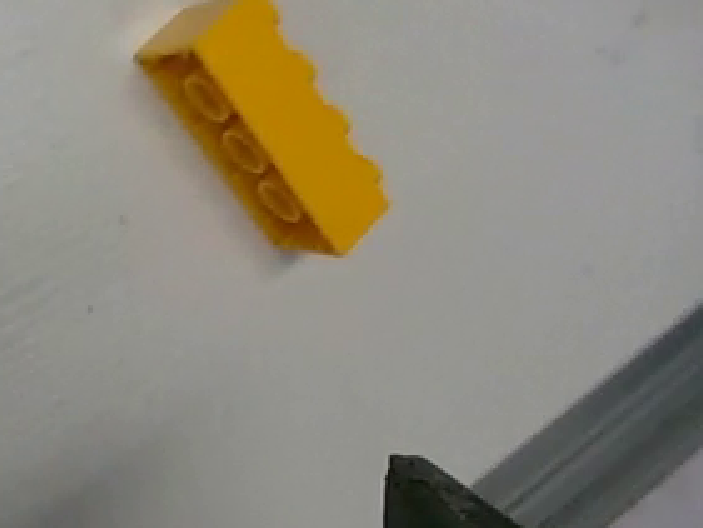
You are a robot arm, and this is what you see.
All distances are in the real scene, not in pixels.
distance from the spot at (193, 258) to the spot at (73, 309):
3.5 centimeters
the spot at (484, 341) / the spot at (306, 374) distance:
6.6 centimeters
the spot at (306, 374) z distance from camera:
27.7 centimeters
the spot at (151, 108) camera depth:
24.0 centimeters
Distance (the spot at (263, 434), the spot at (198, 306)):
4.3 centimeters
